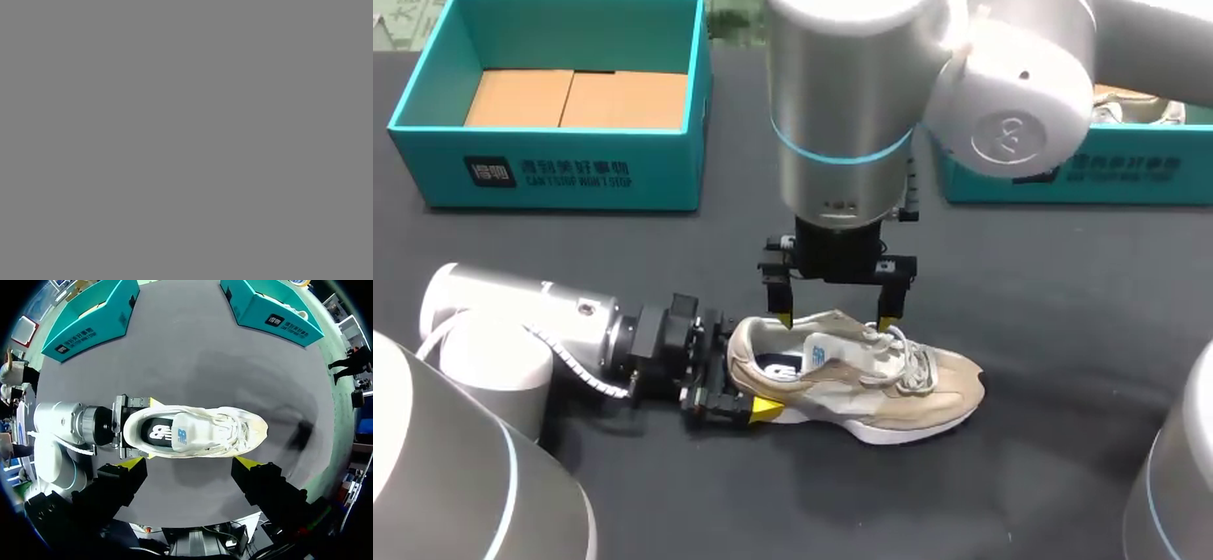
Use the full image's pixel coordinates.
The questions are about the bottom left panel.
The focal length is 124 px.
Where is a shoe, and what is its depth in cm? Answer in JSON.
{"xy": [198, 433], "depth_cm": 20.1}
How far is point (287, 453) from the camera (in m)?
0.282
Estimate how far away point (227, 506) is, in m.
0.274
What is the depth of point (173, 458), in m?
0.277
